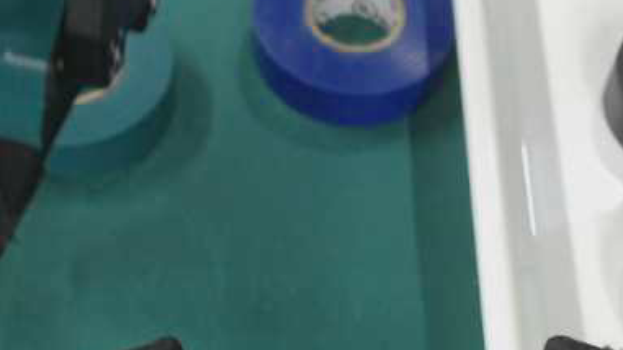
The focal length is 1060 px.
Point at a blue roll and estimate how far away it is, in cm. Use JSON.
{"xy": [116, 125], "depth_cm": 34.6}
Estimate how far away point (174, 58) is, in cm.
38.2
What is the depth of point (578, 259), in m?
0.356
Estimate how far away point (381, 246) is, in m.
0.355
